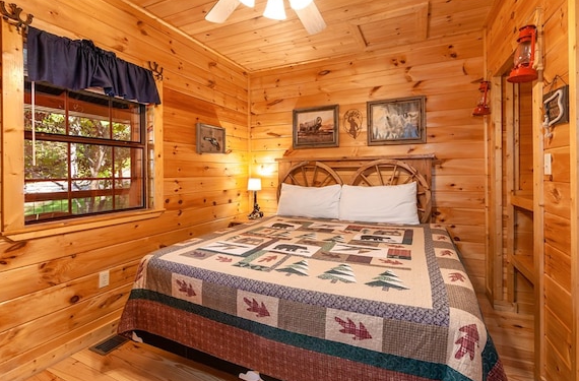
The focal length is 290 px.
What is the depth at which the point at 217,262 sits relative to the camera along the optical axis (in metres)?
1.56

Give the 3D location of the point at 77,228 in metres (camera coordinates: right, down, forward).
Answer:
(-1.40, 0.25, 1.91)

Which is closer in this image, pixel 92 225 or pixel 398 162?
pixel 92 225

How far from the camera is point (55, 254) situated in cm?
181

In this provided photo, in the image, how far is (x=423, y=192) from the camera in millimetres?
2869

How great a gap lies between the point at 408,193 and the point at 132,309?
2.36 meters

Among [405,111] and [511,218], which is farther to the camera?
[405,111]

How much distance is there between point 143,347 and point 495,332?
2.45 metres

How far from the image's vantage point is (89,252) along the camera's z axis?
200 cm

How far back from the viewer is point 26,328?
66.7 inches

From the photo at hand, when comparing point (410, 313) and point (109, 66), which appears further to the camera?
point (109, 66)

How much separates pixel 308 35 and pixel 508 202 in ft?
7.57

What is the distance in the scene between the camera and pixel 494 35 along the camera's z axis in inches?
93.9

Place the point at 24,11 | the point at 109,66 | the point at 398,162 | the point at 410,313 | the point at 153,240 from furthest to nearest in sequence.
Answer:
the point at 398,162 → the point at 153,240 → the point at 109,66 → the point at 24,11 → the point at 410,313

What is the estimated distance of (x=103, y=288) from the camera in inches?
82.8

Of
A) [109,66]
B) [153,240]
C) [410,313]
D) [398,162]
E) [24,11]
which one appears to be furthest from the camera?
[398,162]

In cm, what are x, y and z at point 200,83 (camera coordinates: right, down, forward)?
(-94, -114, 301)

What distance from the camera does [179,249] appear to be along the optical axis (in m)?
1.78

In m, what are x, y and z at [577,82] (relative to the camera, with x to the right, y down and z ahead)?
(1.21, -0.45, 1.18)

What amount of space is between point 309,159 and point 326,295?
92.8 inches

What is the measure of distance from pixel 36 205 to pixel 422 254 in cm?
241

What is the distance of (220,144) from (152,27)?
1.29 metres

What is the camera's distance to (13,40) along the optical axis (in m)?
1.59
